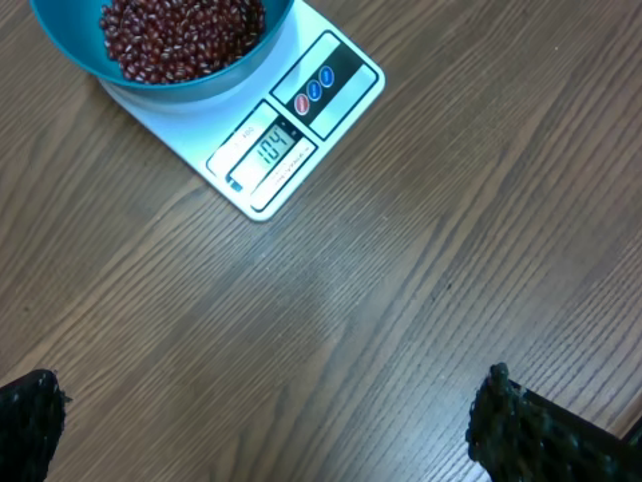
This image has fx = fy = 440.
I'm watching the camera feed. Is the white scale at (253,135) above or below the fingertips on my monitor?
above

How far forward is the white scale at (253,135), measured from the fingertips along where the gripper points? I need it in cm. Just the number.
25.4

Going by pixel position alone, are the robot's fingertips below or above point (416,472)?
above

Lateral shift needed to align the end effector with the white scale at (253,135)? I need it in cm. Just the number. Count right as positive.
-1.6

